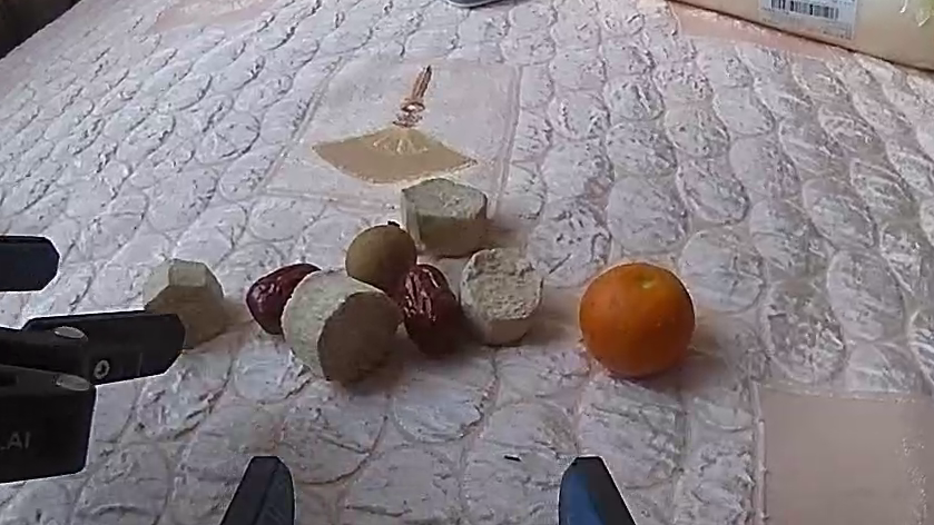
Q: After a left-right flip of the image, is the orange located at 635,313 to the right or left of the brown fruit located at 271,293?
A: Left.
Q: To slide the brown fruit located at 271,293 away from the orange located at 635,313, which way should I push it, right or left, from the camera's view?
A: Left.
